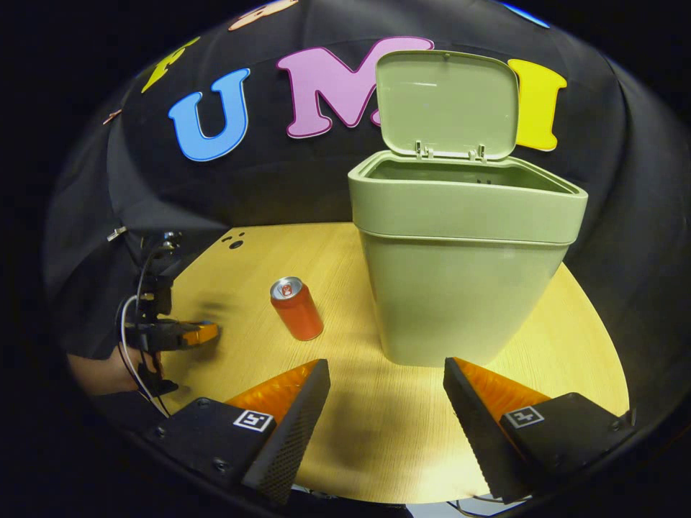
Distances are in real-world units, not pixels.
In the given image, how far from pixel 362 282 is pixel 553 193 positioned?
410 millimetres

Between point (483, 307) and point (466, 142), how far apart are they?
0.247 metres

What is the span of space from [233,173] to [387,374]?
2.325ft

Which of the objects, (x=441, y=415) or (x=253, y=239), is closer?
(x=441, y=415)

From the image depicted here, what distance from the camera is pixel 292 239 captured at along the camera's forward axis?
701 millimetres

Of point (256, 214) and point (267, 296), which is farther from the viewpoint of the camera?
point (256, 214)

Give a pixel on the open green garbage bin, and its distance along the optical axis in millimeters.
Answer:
(462, 280), 170 millimeters

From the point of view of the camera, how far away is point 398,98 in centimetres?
23.1

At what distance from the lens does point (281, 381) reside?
11.0cm

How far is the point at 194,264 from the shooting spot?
704mm

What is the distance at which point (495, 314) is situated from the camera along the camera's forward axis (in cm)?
18.6

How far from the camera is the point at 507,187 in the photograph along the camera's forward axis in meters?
0.115

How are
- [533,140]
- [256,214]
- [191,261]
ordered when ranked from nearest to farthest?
[533,140] < [256,214] < [191,261]

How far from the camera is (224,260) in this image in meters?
0.677

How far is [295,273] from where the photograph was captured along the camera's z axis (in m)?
0.550

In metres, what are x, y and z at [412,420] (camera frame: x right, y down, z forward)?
(0.076, 0.240, 0.223)

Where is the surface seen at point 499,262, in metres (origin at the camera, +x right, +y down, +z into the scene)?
(0.116, 0.003, 0.149)

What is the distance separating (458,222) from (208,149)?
71.0 cm
